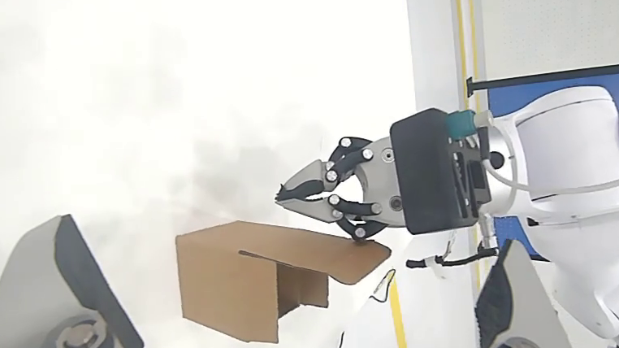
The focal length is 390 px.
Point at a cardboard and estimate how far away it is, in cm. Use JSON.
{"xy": [242, 275], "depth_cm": 31.0}
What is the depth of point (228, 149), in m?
0.392
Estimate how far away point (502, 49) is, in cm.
277.5
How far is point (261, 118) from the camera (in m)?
0.427
